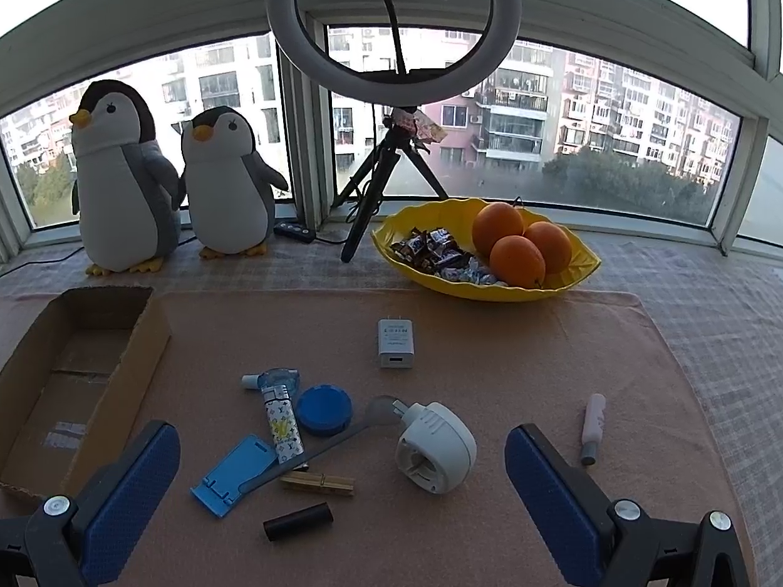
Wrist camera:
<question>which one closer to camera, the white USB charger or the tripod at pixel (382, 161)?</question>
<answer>The white USB charger is nearer.</answer>
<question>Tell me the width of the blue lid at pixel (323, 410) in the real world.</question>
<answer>5.0 cm, roughly.</answer>
